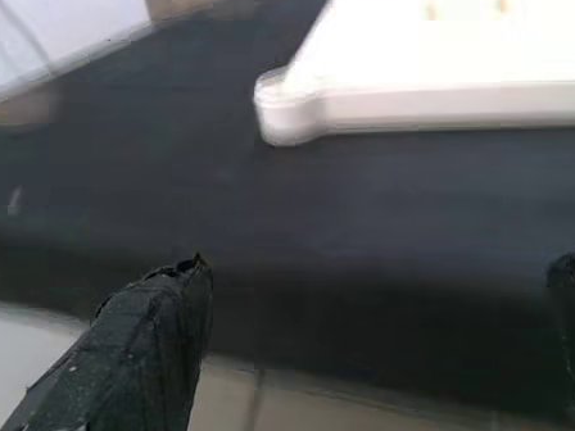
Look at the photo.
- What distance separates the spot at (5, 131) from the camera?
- Roughly 0.549 metres.
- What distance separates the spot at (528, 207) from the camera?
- Roughly 0.304 metres.
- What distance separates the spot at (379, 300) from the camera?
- Roughly 0.269 metres.
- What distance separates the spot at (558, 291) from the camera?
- Roughly 0.095 metres.
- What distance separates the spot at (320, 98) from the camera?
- Roughly 0.404 metres.
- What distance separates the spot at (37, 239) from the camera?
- Roughly 0.374 metres.
